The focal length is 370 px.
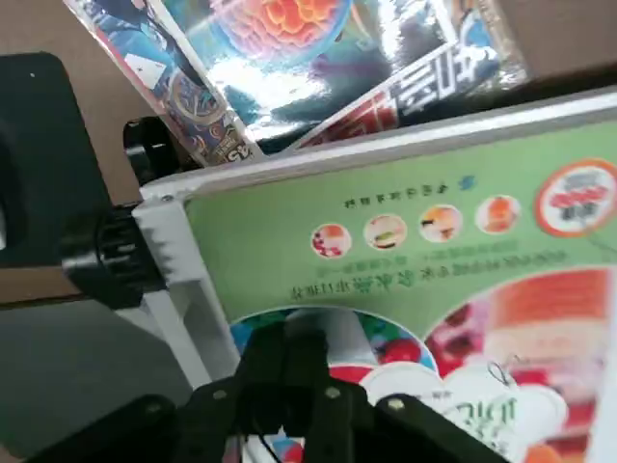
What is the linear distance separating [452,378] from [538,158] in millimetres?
109

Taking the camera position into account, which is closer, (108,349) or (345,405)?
(345,405)

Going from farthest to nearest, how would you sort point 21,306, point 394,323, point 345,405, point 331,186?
point 21,306 → point 394,323 → point 331,186 → point 345,405

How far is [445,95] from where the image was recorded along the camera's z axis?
24.1 centimetres

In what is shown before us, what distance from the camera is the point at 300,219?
0.146 meters

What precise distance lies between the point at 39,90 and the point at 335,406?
0.293 meters

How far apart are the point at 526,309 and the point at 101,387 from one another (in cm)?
40.3

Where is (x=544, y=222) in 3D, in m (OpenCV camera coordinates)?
(0.091, -0.005, 0.145)

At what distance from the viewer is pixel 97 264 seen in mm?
155

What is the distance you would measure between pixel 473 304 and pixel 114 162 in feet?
0.860

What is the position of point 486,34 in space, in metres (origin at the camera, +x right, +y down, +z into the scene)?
(0.106, -0.122, 0.224)

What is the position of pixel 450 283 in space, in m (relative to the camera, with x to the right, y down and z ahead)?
(0.059, 0.020, 0.158)

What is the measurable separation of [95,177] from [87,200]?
2.3 cm

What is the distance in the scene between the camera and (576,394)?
18.6cm

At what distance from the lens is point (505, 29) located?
225 millimetres

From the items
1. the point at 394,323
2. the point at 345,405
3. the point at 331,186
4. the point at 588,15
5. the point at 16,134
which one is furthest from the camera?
the point at 16,134

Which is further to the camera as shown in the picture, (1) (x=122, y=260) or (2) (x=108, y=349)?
(2) (x=108, y=349)

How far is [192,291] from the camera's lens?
0.562 ft

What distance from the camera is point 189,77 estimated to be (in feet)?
0.798

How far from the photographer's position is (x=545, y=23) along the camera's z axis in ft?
0.744

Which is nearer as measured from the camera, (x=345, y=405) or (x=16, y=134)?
(x=345, y=405)

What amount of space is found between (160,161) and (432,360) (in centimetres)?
20.8

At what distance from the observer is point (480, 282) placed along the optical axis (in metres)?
0.158
